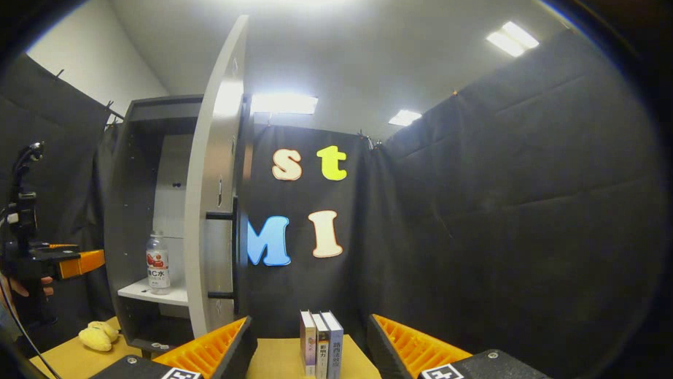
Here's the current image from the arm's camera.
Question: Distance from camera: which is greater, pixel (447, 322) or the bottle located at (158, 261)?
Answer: pixel (447, 322)

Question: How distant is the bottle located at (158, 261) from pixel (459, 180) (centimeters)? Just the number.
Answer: 106.1

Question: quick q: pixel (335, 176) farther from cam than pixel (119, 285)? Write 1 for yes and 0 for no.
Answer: 1

